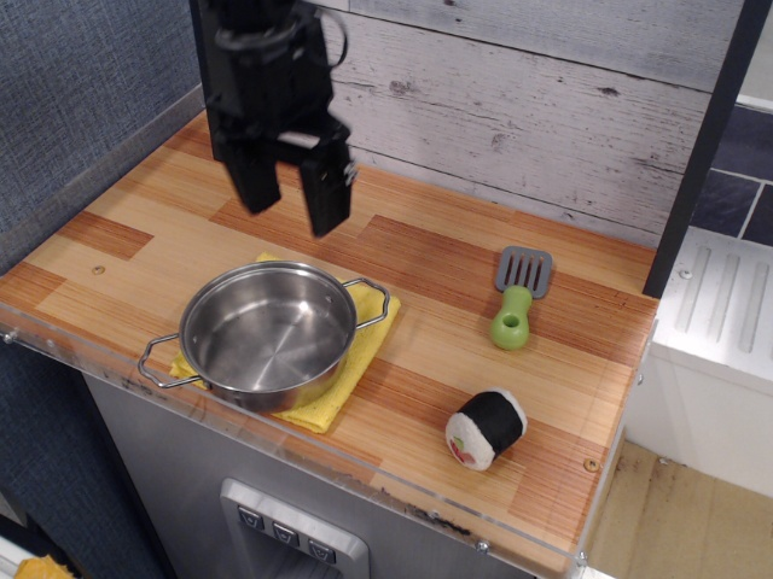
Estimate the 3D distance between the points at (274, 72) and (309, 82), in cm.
2.7
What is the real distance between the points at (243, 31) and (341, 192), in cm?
10.1
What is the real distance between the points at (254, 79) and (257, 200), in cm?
9.2
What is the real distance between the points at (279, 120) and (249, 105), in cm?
2.0
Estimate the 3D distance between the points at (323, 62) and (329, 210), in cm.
8.0
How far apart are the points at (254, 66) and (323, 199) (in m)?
0.08
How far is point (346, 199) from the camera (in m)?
0.42
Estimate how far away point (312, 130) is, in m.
0.38
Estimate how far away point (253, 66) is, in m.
0.37
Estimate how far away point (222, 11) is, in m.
0.35
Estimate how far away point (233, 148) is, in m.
0.42
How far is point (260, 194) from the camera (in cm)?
44.9
